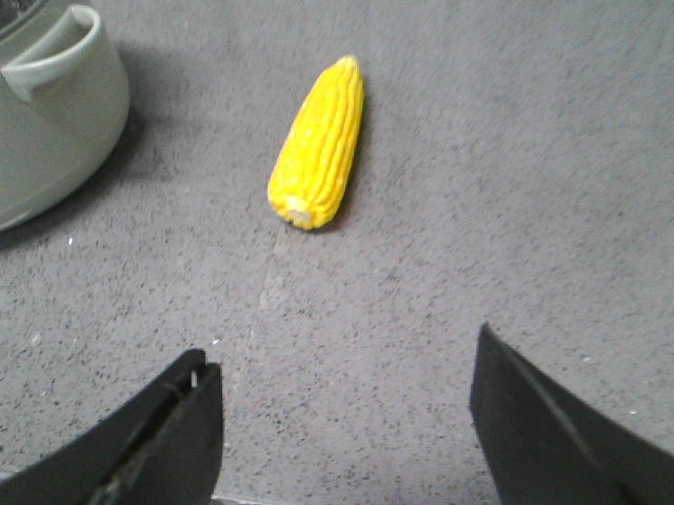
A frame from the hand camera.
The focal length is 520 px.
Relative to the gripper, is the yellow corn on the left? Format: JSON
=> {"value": true}
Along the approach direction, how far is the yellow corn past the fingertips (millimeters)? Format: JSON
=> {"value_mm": 236}
